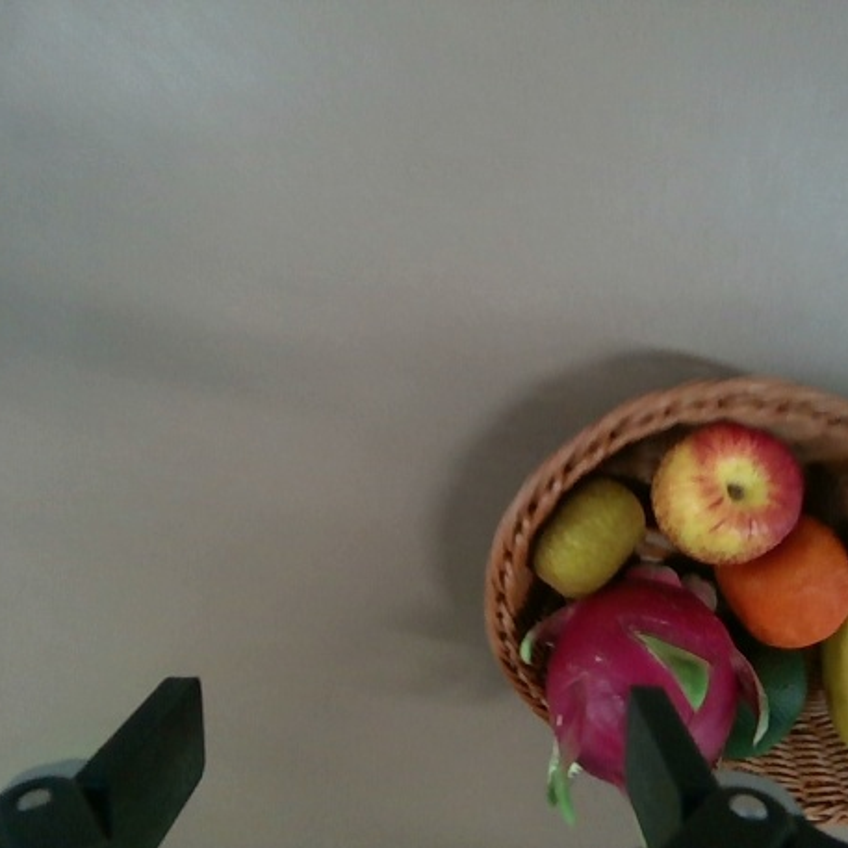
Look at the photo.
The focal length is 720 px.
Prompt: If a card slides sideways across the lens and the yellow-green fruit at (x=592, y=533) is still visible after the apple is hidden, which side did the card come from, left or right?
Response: right

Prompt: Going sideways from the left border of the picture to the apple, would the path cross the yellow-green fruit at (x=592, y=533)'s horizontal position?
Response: yes

